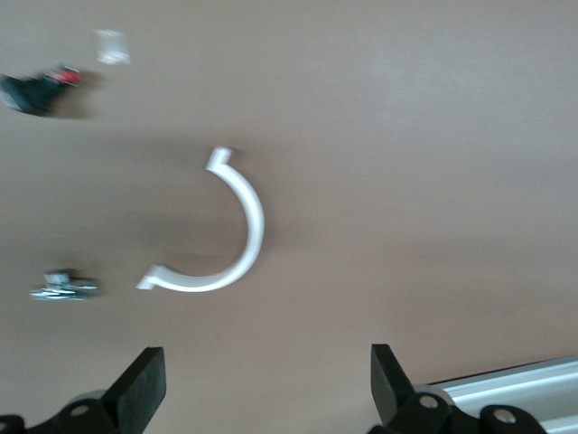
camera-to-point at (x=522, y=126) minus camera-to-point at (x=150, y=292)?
approx. -6.1 centimeters

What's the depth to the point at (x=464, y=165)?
approx. 39.2 centimeters

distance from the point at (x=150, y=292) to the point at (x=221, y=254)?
approx. 10.7 centimeters

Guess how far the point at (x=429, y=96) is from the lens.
approx. 36.9 centimeters

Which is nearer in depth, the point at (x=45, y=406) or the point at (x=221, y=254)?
the point at (x=221, y=254)

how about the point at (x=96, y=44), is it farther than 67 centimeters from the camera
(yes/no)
no

